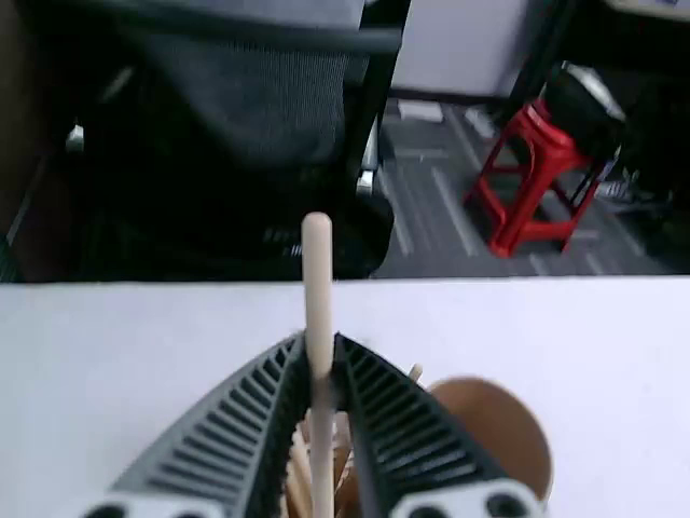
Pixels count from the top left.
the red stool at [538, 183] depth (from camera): 1.7 metres
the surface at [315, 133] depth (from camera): 0.8 metres
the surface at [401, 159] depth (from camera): 2.2 metres
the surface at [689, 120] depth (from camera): 2.0 metres
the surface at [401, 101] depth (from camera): 2.5 metres
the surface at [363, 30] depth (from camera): 0.5 metres
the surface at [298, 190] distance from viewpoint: 0.9 metres
